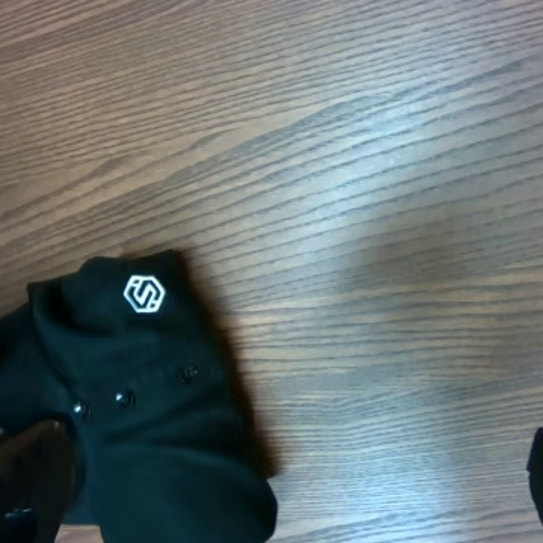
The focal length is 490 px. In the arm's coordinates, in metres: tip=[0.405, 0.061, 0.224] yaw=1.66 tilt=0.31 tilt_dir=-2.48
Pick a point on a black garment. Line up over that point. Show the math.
Black garment: at (109, 362)
Going straight down, the gripper lands at: (362, 264)
Offset right in the picture ≈ -0.156 m
Offset up in the picture ≈ -0.061 m
Picture right, in the arm's axes = (cos(yaw), sin(yaw)) = (cos(1.66), sin(1.66)) = (-0.089, 0.996)
Picture up, in the arm's axes = (-sin(yaw), cos(yaw)) = (-0.996, -0.089)
Move = offset right × picture right + offset up × picture up = -0.156 × (-0.089, 0.996) + (-0.061) × (-0.996, -0.089) = (0.075, -0.150) m
New position = tip + move = (0.405, 0.061) + (0.075, -0.150) = (0.480, -0.089) m
Length of the move = √(0.075² + (-0.150)²) = 0.168 m
Lined up to begin with (within 0.02 m)? 0.168 ≥ 0.02, so no
